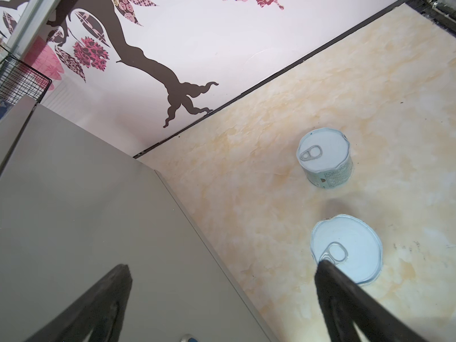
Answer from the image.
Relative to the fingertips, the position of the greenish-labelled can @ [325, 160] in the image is higher.
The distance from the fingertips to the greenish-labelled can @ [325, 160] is 25.1 cm.
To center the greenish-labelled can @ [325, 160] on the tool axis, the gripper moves 15.6 cm right and 3.8 cm down.
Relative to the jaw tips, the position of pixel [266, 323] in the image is lower.
